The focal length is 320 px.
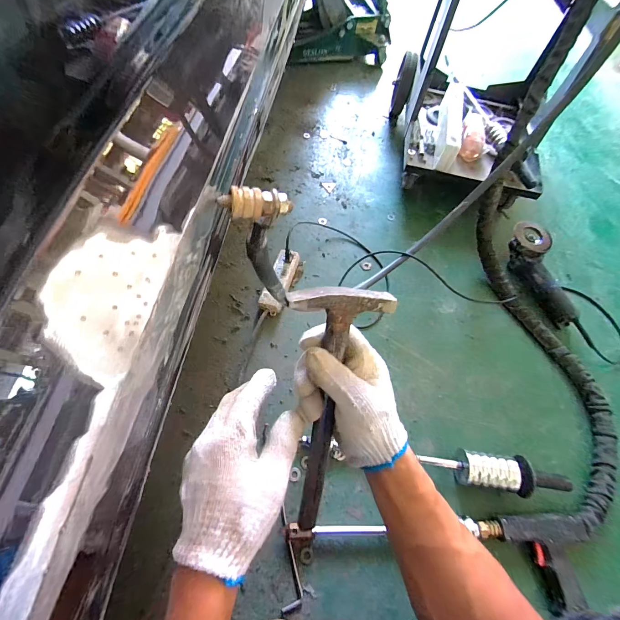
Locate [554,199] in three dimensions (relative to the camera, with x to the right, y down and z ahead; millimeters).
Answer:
(840, -380, 1063)

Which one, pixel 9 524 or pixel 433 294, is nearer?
pixel 9 524

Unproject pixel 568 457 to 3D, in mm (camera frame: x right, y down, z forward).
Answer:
(561, 319, 689)

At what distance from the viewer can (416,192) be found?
3.607 feet

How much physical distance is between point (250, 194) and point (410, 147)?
926 millimetres

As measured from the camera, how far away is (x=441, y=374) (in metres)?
0.77

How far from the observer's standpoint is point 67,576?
0.13 meters

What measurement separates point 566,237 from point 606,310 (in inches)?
10.47

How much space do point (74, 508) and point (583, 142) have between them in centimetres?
171.2

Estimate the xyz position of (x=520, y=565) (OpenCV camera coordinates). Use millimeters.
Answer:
(389, 471, 593)

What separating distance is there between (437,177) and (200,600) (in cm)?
114.6

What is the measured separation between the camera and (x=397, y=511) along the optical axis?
310 millimetres

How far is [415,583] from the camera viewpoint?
30.3 cm

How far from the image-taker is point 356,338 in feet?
1.00

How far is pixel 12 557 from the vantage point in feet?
0.36

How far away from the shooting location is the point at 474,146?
3.150 ft

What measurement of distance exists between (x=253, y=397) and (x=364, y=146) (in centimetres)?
106.2

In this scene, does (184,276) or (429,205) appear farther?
(429,205)

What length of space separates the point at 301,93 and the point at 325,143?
342mm

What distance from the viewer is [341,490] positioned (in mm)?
620

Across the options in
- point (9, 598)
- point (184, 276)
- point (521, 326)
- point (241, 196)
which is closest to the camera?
point (9, 598)

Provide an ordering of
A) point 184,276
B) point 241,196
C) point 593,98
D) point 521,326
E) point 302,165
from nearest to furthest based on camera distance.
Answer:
point 184,276 < point 241,196 < point 521,326 < point 302,165 < point 593,98

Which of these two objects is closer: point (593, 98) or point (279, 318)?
point (279, 318)
